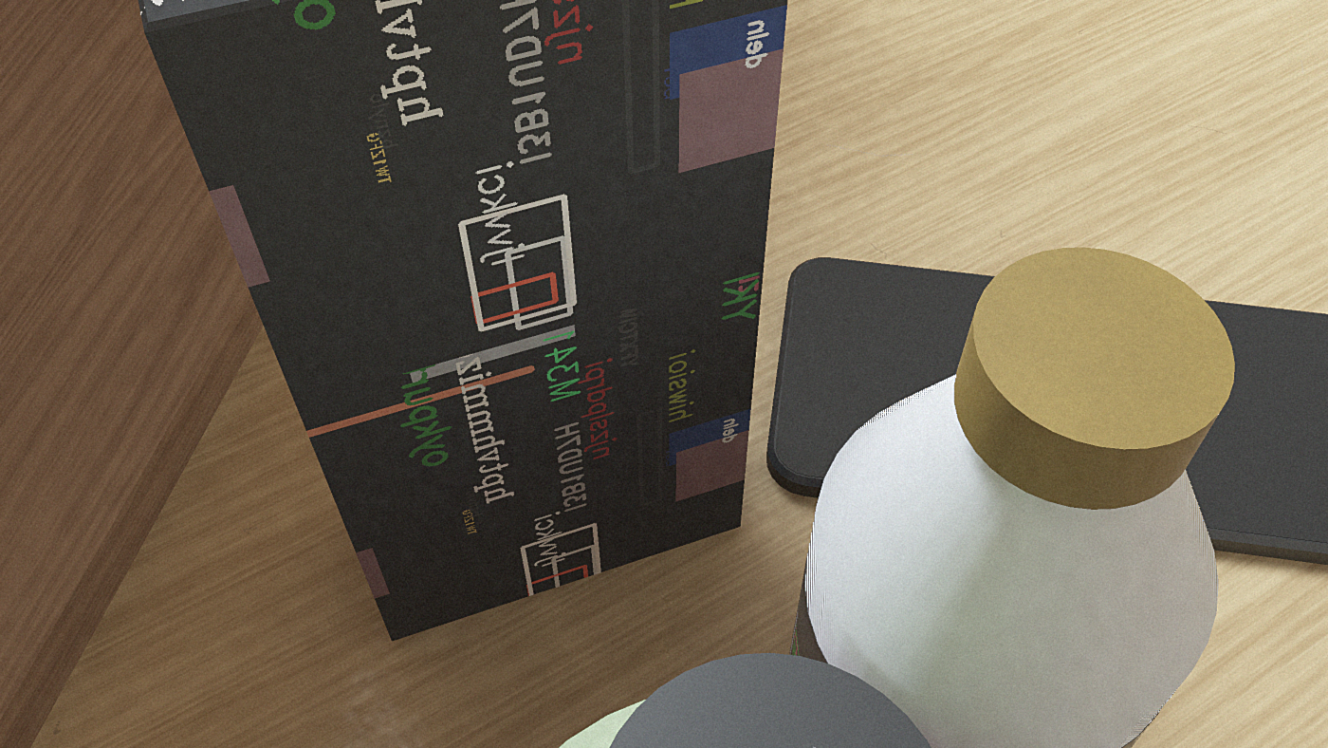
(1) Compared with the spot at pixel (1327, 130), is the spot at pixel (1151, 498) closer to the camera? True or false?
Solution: true
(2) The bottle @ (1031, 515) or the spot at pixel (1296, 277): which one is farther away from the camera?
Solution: the spot at pixel (1296, 277)
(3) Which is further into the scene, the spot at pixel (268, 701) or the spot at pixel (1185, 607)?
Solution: the spot at pixel (268, 701)
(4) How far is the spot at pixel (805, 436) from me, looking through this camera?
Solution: 32.1 centimetres
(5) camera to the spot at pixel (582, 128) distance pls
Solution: 19.4 centimetres
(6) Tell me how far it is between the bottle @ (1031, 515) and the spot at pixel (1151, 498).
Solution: 1.5 centimetres
